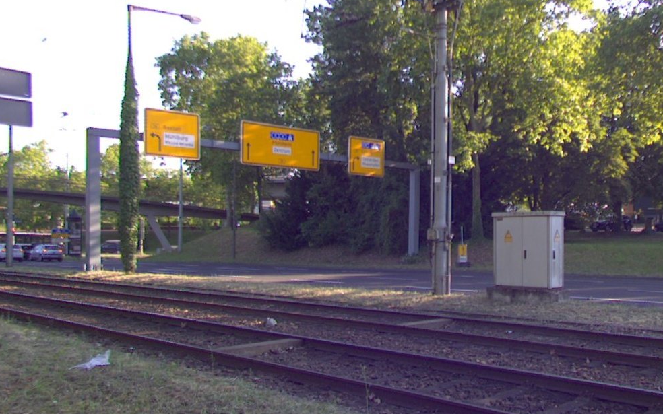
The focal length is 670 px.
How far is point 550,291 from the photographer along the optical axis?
12.2 m

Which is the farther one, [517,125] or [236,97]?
[236,97]

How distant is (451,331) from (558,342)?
199 centimetres

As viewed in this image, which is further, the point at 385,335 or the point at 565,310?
the point at 565,310

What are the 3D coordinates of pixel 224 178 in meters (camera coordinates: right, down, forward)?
(-8.78, -2.29, 58.44)

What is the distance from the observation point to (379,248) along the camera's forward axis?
43840mm

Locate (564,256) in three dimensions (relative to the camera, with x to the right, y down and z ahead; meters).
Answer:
(4.53, 0.94, 12.60)

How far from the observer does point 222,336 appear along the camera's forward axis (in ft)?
36.4

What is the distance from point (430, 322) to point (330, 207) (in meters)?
37.4

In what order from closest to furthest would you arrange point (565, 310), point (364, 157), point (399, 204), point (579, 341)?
point (579, 341) → point (565, 310) → point (364, 157) → point (399, 204)

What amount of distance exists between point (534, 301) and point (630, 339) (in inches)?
129

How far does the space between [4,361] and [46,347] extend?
3.83 ft

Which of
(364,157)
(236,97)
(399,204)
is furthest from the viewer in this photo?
(236,97)

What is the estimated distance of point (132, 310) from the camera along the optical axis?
15.5 meters

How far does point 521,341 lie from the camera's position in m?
9.95

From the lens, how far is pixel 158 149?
30.4 meters

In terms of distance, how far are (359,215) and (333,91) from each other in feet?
29.5

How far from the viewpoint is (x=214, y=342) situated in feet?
33.5

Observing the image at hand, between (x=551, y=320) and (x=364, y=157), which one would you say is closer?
(x=551, y=320)

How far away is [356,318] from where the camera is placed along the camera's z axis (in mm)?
13483

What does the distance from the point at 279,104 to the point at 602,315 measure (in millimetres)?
40684

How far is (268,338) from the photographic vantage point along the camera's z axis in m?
10.1

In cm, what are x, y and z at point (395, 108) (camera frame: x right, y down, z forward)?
(452, -670, 4705)
